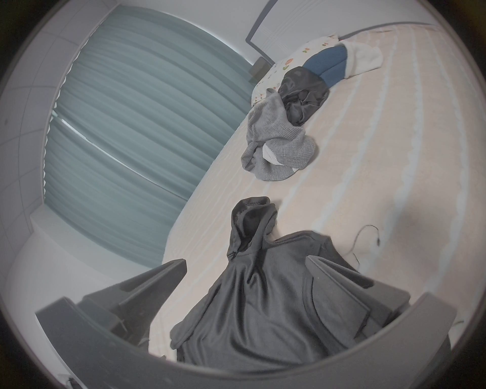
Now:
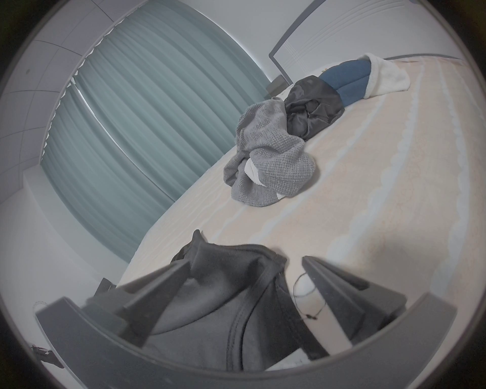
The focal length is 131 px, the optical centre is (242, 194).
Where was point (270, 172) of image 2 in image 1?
[287, 154]
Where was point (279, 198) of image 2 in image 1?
[294, 171]
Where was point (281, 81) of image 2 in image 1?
[263, 62]
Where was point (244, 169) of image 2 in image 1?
[262, 155]
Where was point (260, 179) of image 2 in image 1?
[279, 161]
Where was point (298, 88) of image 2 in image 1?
[288, 80]
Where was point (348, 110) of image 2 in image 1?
[332, 91]
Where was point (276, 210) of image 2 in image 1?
[295, 179]
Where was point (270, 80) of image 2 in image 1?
[252, 64]
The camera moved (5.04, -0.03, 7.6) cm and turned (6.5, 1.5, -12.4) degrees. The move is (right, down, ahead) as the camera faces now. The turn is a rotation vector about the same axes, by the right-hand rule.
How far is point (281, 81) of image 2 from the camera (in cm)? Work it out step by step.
Match in image 1: (263, 62)
Lens distortion: too large to triangulate
Depth ≈ 94.0 cm
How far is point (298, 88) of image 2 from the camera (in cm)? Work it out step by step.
Match in image 1: (288, 80)
Lens distortion: too large to triangulate
Depth ≈ 23.5 cm
